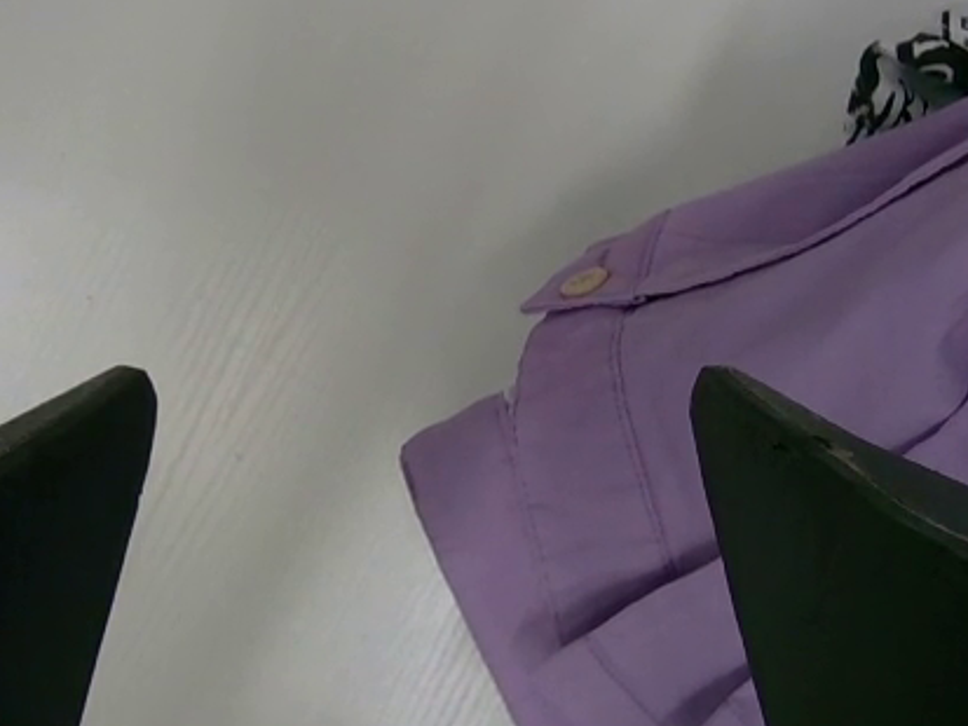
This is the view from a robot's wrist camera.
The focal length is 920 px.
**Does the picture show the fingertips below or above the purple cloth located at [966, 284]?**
below

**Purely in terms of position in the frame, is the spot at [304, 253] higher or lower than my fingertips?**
higher

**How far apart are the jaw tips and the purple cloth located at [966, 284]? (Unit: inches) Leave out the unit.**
5.3

